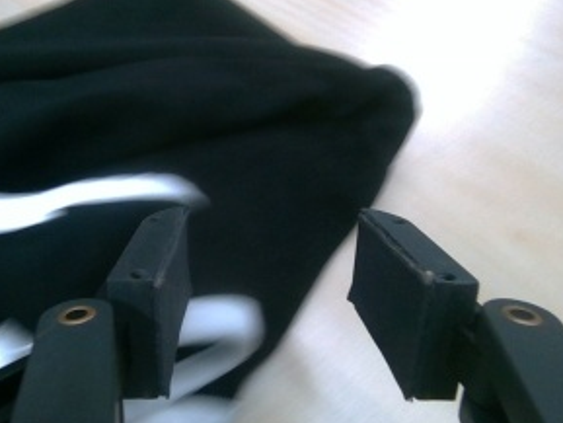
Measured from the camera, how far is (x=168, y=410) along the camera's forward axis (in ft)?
0.38

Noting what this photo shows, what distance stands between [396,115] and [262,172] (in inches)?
2.84

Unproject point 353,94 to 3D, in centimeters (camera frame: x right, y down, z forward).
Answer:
(3.4, -5.6, 20.9)

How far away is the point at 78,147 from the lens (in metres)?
0.17

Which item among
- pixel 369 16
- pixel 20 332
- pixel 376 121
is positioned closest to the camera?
pixel 20 332

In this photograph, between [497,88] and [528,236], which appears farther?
[497,88]

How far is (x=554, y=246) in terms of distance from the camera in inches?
7.31

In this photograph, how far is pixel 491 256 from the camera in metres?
0.18

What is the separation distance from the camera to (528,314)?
0.229ft

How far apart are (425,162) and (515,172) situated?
0.134ft

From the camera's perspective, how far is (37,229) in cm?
15.3

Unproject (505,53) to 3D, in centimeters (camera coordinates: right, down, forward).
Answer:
(12.2, -8.7, 24.6)

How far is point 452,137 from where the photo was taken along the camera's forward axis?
20.8 cm

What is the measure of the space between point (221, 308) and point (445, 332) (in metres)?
0.09

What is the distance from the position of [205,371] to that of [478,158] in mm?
154

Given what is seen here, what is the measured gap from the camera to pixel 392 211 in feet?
0.59

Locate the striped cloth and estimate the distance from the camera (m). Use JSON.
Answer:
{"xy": [65, 174], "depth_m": 0.171}

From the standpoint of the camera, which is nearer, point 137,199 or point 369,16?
point 137,199
